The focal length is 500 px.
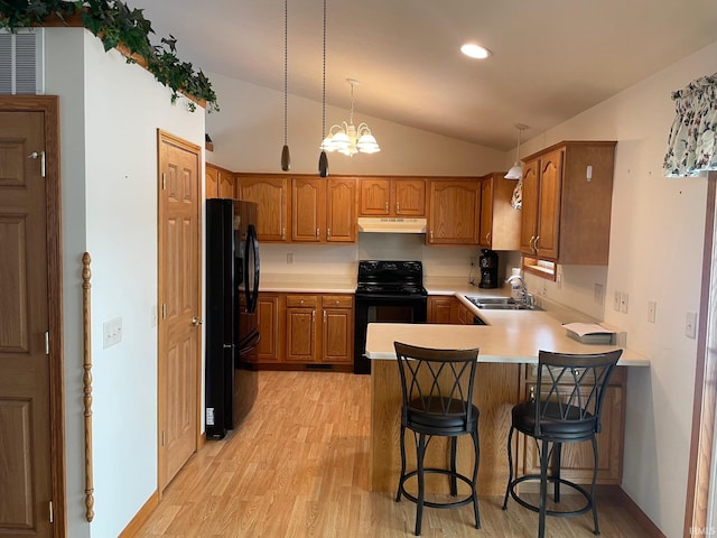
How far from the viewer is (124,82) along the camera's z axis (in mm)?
2346

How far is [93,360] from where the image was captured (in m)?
2.16

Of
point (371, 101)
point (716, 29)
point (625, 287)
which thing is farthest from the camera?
point (371, 101)

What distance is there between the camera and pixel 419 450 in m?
2.64

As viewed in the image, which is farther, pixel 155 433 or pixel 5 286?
pixel 155 433

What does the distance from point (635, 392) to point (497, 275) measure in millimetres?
3045

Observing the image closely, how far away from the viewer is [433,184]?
5.59m

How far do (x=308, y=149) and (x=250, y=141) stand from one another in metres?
0.70

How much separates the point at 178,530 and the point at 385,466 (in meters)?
1.19

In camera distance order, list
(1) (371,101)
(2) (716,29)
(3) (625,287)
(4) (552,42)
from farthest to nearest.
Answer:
(1) (371,101) → (3) (625,287) → (4) (552,42) → (2) (716,29)

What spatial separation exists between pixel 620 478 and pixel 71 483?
2903 mm

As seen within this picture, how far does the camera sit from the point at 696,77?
7.56 ft

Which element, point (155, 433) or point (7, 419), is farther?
point (155, 433)

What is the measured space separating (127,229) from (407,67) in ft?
7.36

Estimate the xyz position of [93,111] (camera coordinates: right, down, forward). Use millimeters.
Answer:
(-1115, -662, 2098)

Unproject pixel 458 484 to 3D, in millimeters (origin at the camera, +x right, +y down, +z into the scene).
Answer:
(603, 1297, 2998)

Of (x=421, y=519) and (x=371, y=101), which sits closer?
(x=421, y=519)

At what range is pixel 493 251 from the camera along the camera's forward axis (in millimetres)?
5695

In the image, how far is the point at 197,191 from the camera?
3424mm

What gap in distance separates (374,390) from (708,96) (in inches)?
85.9

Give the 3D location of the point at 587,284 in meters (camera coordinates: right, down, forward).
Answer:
(1.61, 0.11, 3.51)

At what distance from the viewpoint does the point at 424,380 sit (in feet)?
9.70

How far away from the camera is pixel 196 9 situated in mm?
3525
